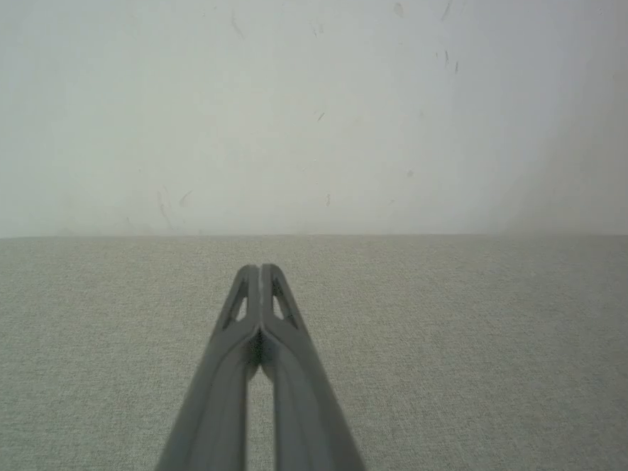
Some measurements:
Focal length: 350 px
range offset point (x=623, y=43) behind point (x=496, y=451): 31.7 cm
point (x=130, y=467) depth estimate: 17.3 cm
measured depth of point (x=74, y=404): 19.8 cm
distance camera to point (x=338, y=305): 31.4 cm
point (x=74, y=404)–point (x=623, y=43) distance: 77.8 cm
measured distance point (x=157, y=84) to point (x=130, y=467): 44.5 cm
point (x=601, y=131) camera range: 59.5 cm
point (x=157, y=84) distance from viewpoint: 44.9 cm
